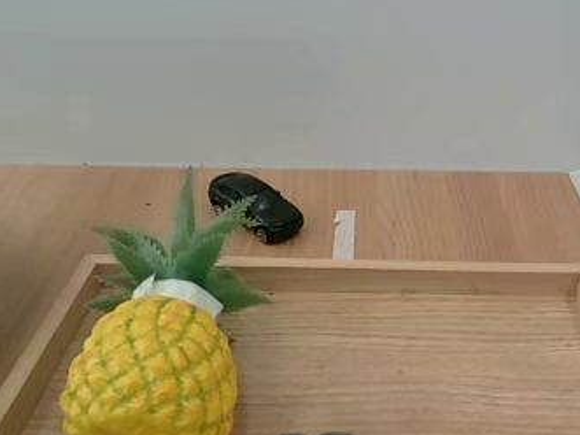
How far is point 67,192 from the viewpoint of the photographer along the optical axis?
0.48 meters

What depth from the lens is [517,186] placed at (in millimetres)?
461

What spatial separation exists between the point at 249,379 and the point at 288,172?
0.22m

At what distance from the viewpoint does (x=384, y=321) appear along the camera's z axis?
1.093 ft

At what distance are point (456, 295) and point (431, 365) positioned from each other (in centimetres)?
5.5

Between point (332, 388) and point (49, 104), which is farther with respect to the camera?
point (49, 104)

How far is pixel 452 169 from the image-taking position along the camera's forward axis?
0.49 m

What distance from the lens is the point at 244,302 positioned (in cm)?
30.6

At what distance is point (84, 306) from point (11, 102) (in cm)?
21.1

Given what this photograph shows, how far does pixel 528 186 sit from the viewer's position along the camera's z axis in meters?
0.46

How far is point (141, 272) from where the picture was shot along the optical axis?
298 millimetres

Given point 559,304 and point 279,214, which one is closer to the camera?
point 559,304

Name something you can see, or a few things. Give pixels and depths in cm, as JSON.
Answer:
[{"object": "toy pineapple", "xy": [153, 383], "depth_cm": 23.5}]

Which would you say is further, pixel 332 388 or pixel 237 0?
pixel 237 0

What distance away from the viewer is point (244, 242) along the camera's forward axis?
417 mm

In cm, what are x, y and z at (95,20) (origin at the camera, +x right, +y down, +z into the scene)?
(-12.0, -12.3, 46.4)

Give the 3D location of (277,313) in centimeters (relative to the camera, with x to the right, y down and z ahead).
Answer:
(-0.6, 4.8, 34.4)

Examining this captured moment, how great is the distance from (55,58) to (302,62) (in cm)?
16.1
